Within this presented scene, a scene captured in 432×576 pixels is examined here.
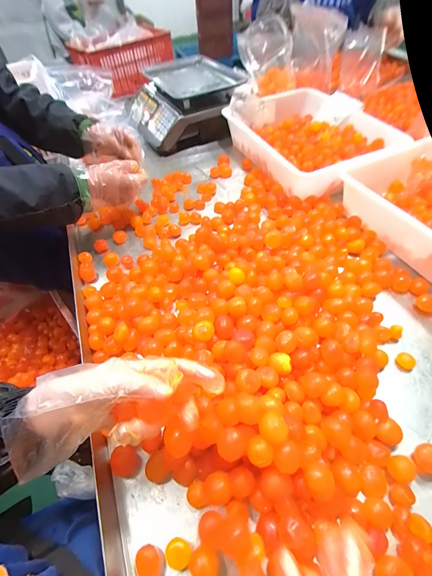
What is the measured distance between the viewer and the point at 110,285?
51.7 centimetres

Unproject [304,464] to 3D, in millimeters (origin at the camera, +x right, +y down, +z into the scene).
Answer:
(95, 190, 293)

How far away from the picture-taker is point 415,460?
33.1 centimetres

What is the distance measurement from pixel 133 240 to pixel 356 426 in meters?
0.547

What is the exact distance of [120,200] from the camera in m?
0.586

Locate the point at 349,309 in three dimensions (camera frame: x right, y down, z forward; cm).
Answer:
(21.9, 3.6, 44.6)

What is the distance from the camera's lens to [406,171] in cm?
63.2

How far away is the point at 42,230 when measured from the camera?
0.569m

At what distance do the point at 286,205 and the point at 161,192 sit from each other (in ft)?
1.022

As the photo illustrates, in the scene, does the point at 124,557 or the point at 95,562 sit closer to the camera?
the point at 95,562

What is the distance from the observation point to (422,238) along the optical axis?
1.532ft

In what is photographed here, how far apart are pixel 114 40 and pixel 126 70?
112 millimetres

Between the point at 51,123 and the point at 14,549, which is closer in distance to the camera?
the point at 14,549

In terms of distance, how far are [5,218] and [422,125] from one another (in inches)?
39.39

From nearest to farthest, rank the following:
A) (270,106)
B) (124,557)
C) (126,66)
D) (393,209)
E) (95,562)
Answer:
(95,562) < (124,557) < (393,209) < (270,106) < (126,66)

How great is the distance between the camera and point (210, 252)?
528 millimetres

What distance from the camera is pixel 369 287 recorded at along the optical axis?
1.542 ft

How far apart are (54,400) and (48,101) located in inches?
28.96

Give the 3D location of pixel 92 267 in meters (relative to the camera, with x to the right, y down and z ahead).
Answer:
(-0.256, -0.042, 0.564)

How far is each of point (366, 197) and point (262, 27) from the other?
0.651m

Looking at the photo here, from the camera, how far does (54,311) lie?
84.9 centimetres

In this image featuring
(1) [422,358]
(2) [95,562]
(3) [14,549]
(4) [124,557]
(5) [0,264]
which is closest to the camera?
(3) [14,549]

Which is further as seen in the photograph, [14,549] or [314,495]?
[314,495]
